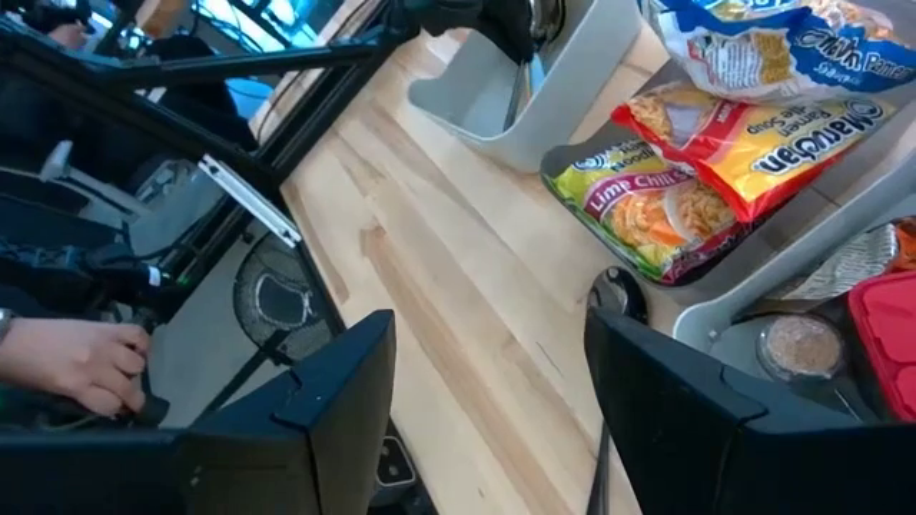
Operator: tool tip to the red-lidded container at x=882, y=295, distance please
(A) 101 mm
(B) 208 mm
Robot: B
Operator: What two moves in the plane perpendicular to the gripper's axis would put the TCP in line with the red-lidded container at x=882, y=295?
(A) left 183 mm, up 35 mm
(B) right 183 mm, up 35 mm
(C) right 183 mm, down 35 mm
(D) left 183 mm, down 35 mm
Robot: C
